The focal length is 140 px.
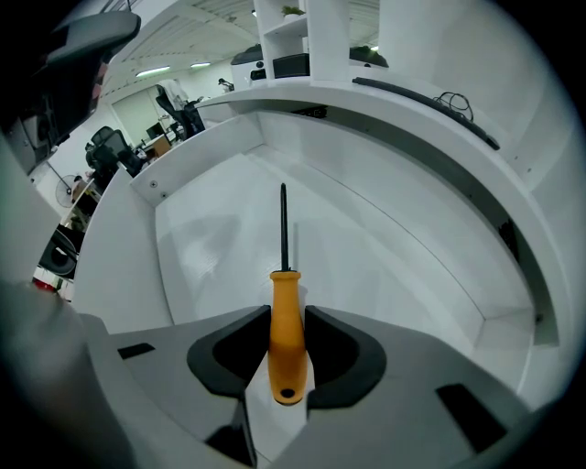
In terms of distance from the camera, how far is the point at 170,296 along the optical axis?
11.0 cm

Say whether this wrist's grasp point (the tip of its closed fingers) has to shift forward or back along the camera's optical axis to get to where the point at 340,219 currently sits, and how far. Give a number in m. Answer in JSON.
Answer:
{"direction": "forward", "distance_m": 0.038}

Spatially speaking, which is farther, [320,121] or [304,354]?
[320,121]

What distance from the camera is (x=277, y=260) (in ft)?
0.413

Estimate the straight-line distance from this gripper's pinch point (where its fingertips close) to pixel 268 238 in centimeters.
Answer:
6.4

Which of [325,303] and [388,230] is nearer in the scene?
[325,303]

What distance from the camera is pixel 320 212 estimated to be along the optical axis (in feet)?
0.495

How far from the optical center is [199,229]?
0.495 ft

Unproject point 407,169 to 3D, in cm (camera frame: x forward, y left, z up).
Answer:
(9.8, -10.9, 6.5)

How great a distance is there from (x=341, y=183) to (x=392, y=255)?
0.364ft

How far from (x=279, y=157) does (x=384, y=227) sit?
7.83 inches

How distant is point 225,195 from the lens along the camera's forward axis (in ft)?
0.579

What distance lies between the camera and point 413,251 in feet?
0.386

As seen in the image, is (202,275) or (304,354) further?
(202,275)

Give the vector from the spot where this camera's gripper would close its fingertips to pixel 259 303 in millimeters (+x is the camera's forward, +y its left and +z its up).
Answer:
(1, 19, -1)

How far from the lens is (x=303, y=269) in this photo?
4.74 inches

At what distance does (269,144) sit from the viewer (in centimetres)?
24.4

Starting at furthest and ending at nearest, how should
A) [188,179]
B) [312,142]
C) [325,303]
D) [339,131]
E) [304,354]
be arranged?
1. [188,179]
2. [312,142]
3. [339,131]
4. [325,303]
5. [304,354]

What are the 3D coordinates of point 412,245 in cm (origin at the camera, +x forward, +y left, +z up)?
(12.0, -13.1, -0.8)

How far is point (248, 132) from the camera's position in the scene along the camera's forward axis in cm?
22.6

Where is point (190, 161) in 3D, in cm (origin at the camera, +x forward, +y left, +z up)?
(19.3, 17.7, 13.7)

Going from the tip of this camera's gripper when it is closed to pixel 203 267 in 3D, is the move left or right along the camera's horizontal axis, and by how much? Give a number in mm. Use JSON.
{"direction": "left", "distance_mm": 82}

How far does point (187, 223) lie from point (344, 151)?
218 mm

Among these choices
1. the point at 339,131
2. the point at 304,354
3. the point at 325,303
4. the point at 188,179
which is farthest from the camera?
the point at 188,179

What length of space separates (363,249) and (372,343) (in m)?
0.091

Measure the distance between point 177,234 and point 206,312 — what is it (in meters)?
0.112

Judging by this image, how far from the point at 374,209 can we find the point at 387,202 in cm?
1.8
